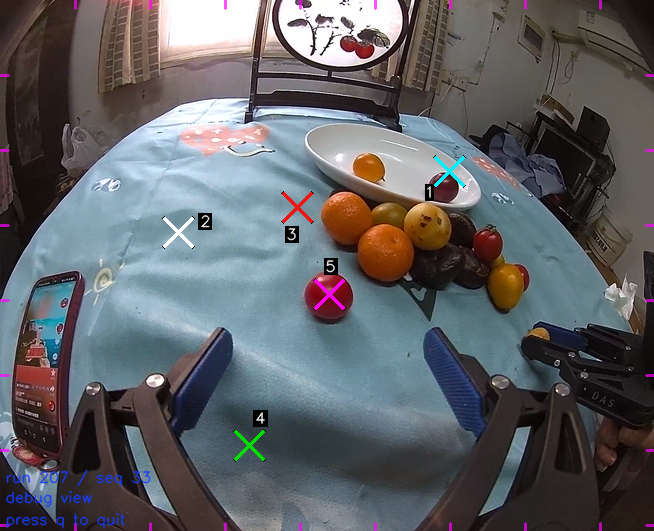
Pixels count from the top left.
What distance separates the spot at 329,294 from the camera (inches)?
6.0 in
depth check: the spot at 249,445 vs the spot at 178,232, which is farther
the spot at 178,232
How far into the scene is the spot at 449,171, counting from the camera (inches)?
14.4 in
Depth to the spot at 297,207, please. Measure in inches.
9.8 in
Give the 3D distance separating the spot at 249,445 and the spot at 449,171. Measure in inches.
17.1 in
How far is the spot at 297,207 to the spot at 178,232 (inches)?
4.7 in
